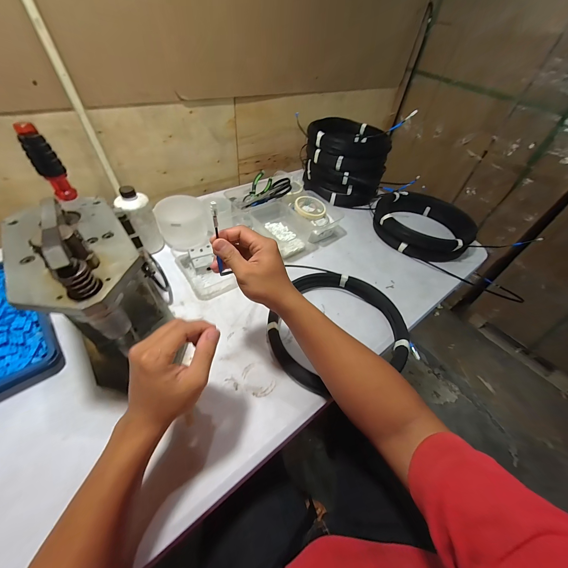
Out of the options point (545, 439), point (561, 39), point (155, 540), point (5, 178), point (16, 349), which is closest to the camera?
point (155, 540)

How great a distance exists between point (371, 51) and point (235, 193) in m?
1.223

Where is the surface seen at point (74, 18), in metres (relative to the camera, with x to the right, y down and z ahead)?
(-0.443, -0.561, 0.507)

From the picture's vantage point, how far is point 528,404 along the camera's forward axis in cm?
110.6

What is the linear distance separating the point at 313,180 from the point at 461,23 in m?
0.918

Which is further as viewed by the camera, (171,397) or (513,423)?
(513,423)

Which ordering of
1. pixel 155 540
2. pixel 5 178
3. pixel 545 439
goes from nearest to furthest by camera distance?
1. pixel 155 540
2. pixel 5 178
3. pixel 545 439

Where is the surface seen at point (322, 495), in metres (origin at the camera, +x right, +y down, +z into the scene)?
(0.141, 0.772, 0.875)

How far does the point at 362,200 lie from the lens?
0.847 meters

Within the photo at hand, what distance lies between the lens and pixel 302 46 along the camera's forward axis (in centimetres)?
83.7

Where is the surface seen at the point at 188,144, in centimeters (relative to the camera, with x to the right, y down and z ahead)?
(-32.7, -47.6, 81.8)

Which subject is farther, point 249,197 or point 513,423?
point 513,423

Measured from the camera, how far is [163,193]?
886mm

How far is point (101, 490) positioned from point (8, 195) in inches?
31.26

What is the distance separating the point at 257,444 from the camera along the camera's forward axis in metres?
0.361

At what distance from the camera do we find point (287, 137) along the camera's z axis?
107.2 centimetres

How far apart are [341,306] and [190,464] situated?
397 mm

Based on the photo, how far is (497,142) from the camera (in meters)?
1.008

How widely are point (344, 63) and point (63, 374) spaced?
6.156 feet

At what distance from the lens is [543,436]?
1.022 m

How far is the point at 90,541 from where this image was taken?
0.214 meters

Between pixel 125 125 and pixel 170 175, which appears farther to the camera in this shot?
pixel 170 175

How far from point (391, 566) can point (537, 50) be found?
1.481 metres
